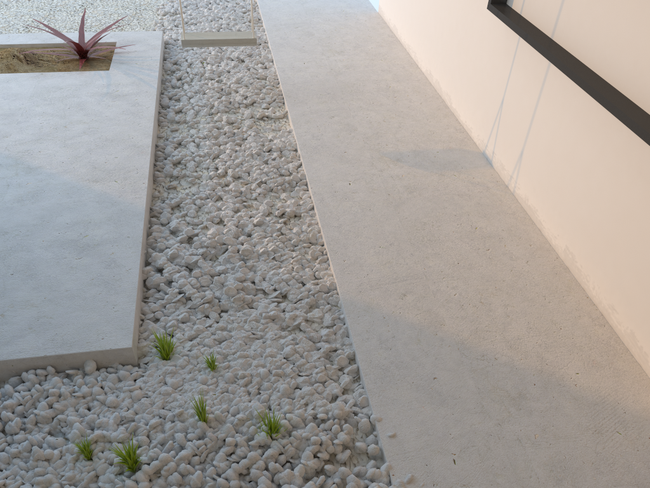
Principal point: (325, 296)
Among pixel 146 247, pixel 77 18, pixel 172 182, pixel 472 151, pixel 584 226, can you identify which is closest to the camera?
pixel 584 226

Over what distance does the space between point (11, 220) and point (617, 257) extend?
2646 mm

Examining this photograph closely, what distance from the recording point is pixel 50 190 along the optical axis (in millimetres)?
2775

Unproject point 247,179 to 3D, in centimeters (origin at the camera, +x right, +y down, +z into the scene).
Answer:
(-43, -65, 311)

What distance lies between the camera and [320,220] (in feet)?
9.12

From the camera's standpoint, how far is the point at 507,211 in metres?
2.90

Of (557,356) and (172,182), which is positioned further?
(172,182)

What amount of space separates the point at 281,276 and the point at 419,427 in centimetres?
94

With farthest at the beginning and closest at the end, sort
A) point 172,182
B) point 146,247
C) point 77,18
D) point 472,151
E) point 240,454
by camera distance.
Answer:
point 77,18
point 472,151
point 172,182
point 146,247
point 240,454

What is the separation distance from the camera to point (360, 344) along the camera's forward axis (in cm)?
219

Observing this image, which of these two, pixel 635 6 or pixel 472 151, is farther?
pixel 472 151

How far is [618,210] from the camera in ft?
7.26

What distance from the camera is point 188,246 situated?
262cm

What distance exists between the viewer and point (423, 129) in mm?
3528

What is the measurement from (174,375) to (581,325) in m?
1.64

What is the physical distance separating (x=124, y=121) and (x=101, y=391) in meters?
1.95

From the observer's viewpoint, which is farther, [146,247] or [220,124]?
[220,124]

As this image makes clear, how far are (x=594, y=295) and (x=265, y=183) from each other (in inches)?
68.9

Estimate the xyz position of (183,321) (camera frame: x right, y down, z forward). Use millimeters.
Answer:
(-577, 98, 2280)

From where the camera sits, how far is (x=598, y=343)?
2245mm

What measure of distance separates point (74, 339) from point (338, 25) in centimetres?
390

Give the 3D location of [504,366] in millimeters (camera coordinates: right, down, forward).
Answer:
(687, 264, 2141)

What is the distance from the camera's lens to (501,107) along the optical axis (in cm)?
306
